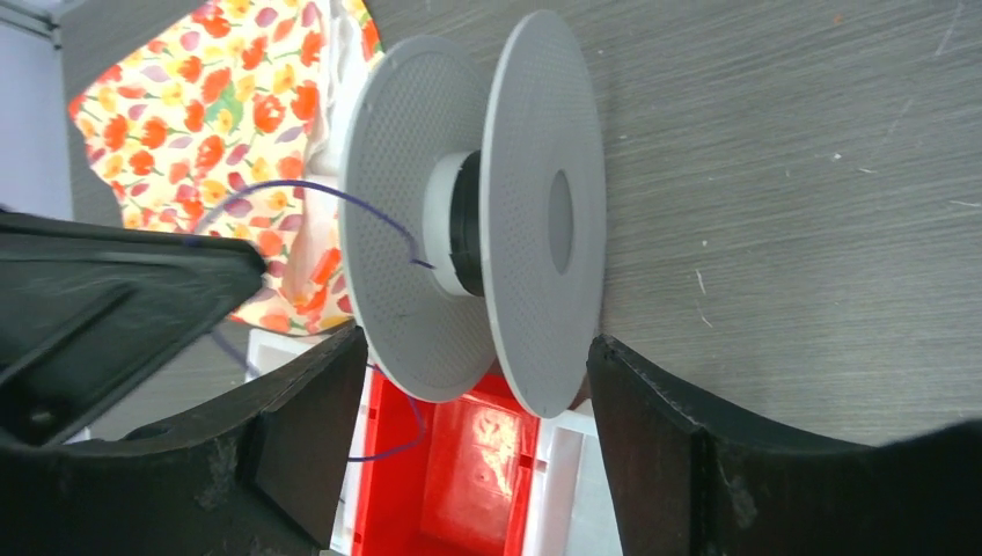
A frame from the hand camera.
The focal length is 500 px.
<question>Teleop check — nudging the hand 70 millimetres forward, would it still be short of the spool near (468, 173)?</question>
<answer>Yes</answer>
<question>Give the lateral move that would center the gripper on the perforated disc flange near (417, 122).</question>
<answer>For the perforated disc flange near (417, 122): 3 centimetres to the left.</answer>
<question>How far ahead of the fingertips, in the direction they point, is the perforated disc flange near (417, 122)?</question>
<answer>The perforated disc flange near (417, 122): 13 centimetres.</answer>
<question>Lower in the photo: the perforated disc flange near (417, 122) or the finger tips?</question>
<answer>In the photo, the finger tips appear lower than the perforated disc flange near (417, 122).</answer>
